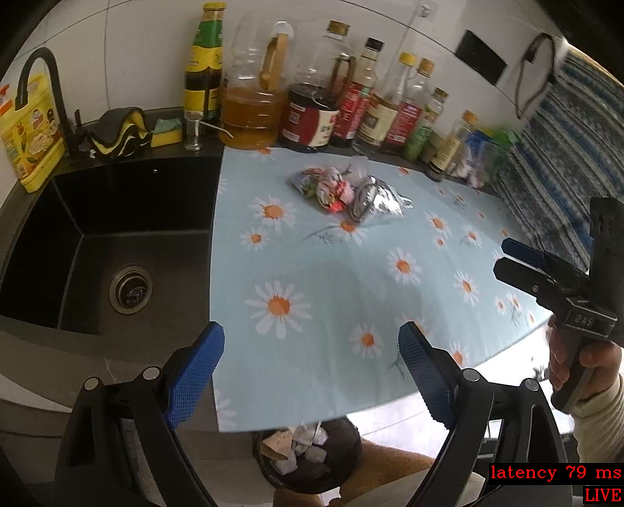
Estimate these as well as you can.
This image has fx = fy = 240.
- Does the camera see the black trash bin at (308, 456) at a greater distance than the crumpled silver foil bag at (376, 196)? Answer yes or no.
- yes
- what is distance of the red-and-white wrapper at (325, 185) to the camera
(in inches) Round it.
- approx. 12 in
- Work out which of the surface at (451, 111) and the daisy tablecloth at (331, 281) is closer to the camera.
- the daisy tablecloth at (331, 281)
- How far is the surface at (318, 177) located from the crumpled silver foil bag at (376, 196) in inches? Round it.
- approx. 4 in
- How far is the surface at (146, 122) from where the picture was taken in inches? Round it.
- approx. 13 in
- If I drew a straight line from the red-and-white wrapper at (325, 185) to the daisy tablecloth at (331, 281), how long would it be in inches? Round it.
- approx. 5 in
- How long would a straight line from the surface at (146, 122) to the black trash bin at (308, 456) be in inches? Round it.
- approx. 33 in
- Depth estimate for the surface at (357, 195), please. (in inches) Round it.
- approx. 13 in
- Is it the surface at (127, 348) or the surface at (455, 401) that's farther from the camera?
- the surface at (127, 348)
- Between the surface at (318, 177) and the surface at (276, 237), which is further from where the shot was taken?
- the surface at (318, 177)
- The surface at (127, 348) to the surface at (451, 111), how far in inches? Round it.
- approx. 35 in
